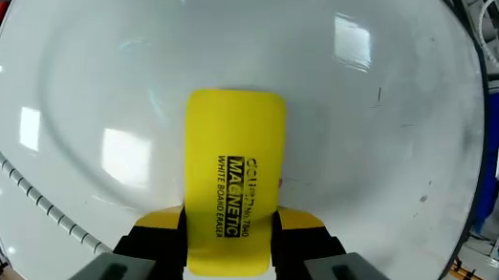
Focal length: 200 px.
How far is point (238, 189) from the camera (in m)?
0.094
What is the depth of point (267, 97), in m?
0.099
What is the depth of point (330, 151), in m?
0.126
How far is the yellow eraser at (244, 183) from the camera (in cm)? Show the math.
Physical size ≈ 4.6 cm
Endpoints: (186, 182), (278, 184)
Size in the image = √((278 - 186)² + (184 - 182)²) = 92 px
Distance = focal length · physical size / size in the image = 200 · 4.6 / 92 = 10.0 cm
